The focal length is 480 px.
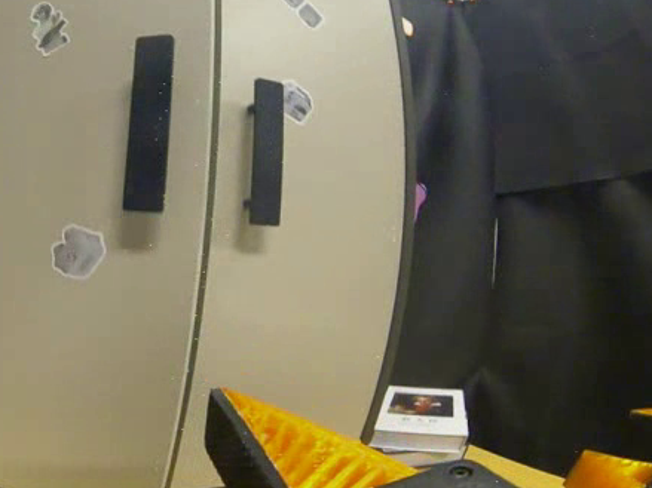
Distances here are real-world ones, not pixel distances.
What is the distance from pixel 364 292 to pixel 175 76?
0.301 meters

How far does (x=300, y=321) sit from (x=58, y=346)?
212 mm

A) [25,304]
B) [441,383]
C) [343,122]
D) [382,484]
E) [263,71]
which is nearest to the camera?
[382,484]

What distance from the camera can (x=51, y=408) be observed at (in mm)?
310

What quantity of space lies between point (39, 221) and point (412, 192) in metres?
0.389

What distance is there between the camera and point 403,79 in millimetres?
518

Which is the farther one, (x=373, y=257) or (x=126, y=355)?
(x=373, y=257)

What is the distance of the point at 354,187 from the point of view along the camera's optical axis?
1.526 ft

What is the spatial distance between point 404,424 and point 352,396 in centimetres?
25.1

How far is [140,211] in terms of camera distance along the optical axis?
1.026 ft

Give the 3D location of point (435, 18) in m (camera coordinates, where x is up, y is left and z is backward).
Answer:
(0.690, -0.393, -1.241)

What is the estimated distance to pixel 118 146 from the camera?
31.4cm

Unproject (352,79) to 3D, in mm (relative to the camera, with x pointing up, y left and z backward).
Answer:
(180, -38, -457)

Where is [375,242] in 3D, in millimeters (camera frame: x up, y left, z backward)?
(1, -52, -495)

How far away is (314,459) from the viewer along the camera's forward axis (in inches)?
4.50

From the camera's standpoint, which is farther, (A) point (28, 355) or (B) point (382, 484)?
(A) point (28, 355)

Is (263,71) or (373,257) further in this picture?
(373,257)

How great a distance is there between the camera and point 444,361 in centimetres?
125.4

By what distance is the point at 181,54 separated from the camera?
1.033 feet

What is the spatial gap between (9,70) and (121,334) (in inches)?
10.55

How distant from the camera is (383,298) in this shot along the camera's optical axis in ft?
1.692

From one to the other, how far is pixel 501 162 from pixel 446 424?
0.844m

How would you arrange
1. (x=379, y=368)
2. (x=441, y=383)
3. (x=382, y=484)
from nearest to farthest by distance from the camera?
(x=382, y=484) < (x=379, y=368) < (x=441, y=383)
